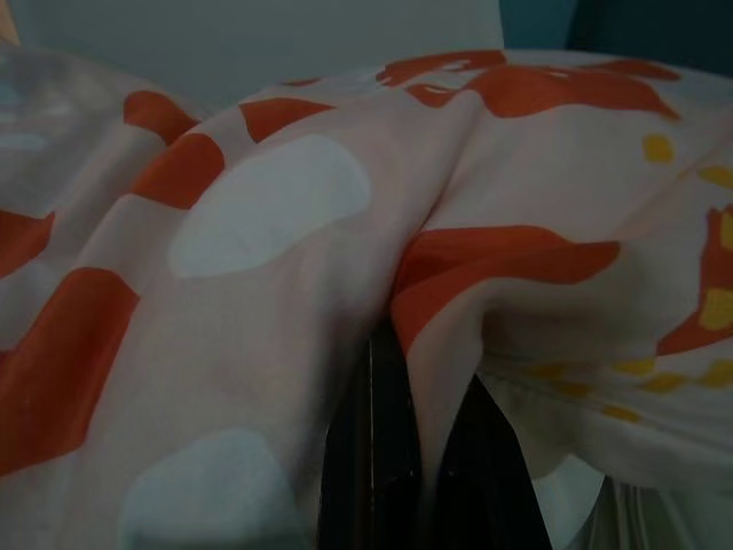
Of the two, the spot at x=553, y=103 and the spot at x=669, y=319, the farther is the spot at x=553, y=103.
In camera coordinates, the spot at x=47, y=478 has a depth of 84 mm.
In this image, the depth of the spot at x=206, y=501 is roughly 73 mm.
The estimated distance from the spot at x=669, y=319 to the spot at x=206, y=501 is 84 mm.
